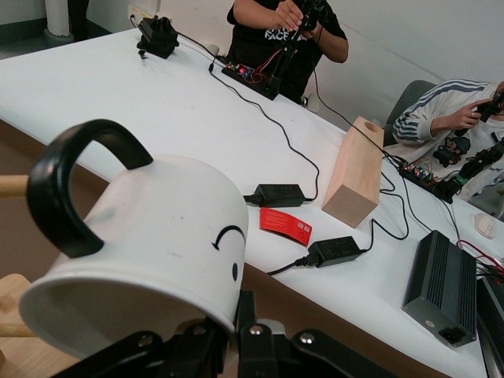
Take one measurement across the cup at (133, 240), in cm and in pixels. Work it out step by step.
True size ≈ 8.1 cm
Endpoints: (45, 235), (245, 247)
Size in the image = √((245 - 45)² + (247 - 235)²) = 200 px
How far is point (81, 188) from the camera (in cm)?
50.9
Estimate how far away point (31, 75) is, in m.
0.65
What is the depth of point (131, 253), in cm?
10.5
